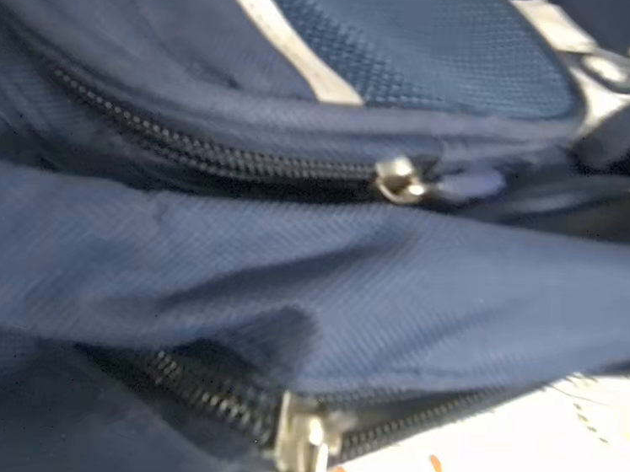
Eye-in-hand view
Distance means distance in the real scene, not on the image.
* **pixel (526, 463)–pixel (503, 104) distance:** 0.18 meters
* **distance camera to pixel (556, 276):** 0.10 meters
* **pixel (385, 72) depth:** 0.12 meters
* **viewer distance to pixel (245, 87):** 0.11 meters
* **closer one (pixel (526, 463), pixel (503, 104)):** pixel (503, 104)
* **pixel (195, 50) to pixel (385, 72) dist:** 0.04 meters
